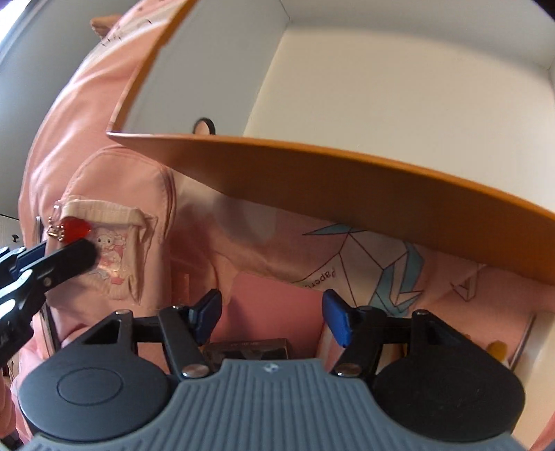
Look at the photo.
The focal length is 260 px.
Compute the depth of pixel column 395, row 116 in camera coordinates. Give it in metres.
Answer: 0.146 metres.
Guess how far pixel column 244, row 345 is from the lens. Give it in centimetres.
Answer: 14.6 centimetres.
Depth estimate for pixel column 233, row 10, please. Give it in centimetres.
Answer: 14.0 centimetres.
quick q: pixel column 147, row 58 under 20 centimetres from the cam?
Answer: Yes.
